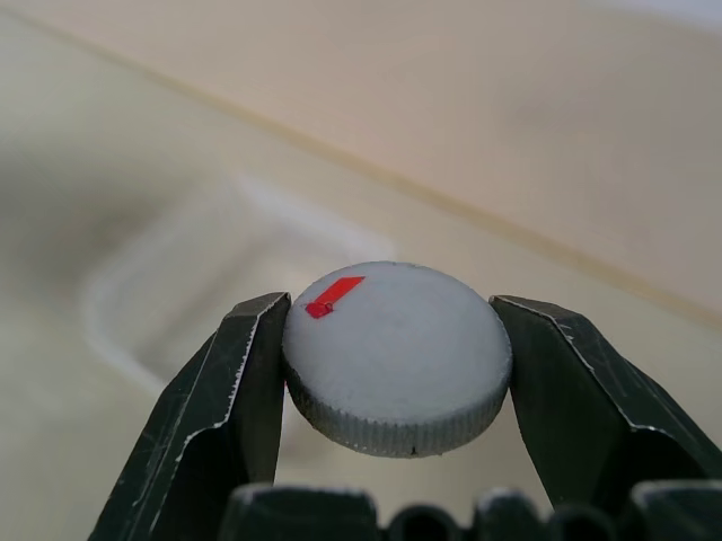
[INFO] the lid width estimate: 1.7 inches
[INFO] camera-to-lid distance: 3.3 inches
